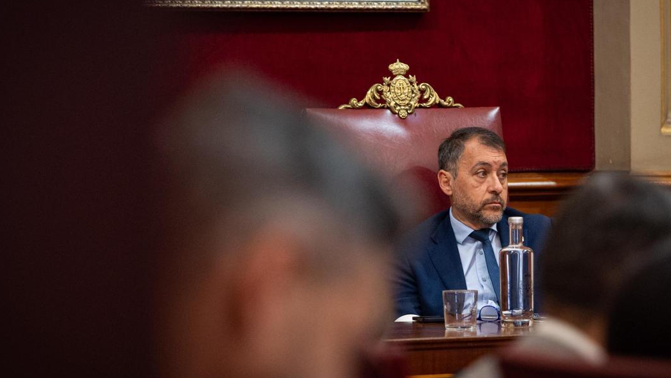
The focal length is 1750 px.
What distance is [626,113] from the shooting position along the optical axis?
25.8 ft

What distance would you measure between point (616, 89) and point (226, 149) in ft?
23.0

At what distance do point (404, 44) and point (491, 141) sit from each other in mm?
921

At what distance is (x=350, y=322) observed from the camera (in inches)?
43.9

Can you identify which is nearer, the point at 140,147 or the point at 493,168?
the point at 140,147

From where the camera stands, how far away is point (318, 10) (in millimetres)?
7759

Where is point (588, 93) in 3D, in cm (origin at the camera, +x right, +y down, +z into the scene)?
(118, -45, 814)

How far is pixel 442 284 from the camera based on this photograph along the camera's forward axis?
21.7 ft

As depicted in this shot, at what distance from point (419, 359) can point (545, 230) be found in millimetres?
2429

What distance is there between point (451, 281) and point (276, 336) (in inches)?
220

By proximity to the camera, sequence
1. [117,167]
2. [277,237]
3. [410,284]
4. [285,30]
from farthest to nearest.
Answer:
1. [285,30]
2. [410,284]
3. [277,237]
4. [117,167]

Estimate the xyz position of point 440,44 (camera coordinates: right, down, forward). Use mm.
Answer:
(479, -659, 7973)

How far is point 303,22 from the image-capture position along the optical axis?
25.7 ft

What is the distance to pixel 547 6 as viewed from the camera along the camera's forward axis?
8.09 m

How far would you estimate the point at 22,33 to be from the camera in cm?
75

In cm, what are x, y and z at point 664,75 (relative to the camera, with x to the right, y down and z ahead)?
(149, -51, 788)

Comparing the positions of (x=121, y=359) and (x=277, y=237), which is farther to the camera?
(x=277, y=237)

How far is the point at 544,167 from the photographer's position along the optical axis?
317 inches

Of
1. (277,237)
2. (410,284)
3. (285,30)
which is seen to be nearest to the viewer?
(277,237)

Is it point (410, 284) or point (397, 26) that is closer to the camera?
point (410, 284)

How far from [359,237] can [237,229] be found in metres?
0.12

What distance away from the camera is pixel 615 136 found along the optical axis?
796cm

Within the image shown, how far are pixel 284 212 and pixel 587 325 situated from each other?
626 millimetres
